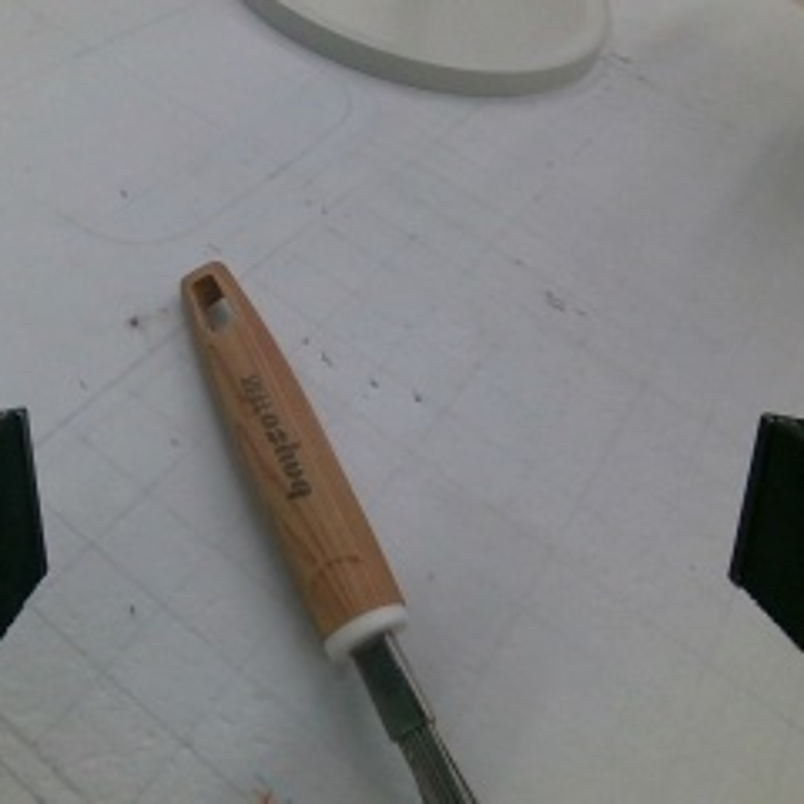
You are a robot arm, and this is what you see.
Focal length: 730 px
Side to side, the width of the handle at column 333, row 551 is about 0.9 inches.
Relative to the camera, the white stand at column 450, row 45 sits at a depth of 13.0 inches.
The distance between the lens and the handle at column 333, row 551 is 6.6 inches.
